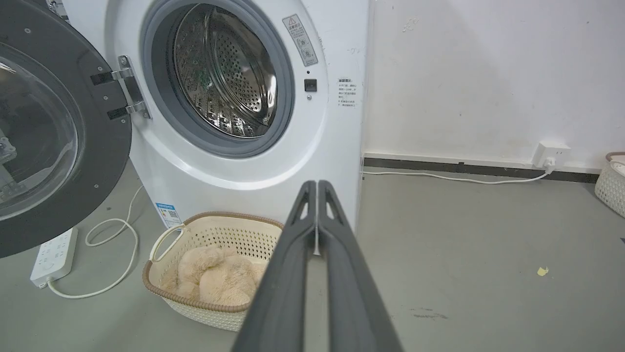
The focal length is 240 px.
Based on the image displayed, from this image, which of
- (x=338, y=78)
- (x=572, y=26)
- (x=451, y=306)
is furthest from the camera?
(x=572, y=26)

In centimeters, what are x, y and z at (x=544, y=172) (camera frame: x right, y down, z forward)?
(89.7, 0.2, 88.8)

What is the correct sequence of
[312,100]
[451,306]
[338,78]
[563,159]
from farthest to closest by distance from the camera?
[563,159]
[451,306]
[312,100]
[338,78]

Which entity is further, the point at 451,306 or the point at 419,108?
the point at 419,108

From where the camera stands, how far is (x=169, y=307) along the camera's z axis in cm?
58.5

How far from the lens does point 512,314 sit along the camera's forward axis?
52.3 cm

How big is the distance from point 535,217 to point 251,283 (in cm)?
90.2

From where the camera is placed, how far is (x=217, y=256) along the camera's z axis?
0.535 m

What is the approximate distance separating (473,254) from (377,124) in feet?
1.832

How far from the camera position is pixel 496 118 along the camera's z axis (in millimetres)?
850

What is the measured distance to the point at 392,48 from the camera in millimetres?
813

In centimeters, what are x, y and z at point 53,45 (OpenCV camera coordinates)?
(-45.1, -22.1, 39.6)

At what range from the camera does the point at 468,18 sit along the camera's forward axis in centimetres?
71.7

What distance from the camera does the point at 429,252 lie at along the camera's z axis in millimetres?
688

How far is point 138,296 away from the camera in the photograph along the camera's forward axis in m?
0.612

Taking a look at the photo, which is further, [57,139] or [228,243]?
[228,243]

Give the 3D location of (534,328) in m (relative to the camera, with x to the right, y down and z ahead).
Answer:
(0.486, 0.340, 0.490)

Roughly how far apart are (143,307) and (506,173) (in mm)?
1295

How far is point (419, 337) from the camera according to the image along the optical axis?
0.503m

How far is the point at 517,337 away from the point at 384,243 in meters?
0.353

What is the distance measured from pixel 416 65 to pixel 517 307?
29.52 inches

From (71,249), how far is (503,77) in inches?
60.27

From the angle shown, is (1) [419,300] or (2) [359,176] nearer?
(2) [359,176]
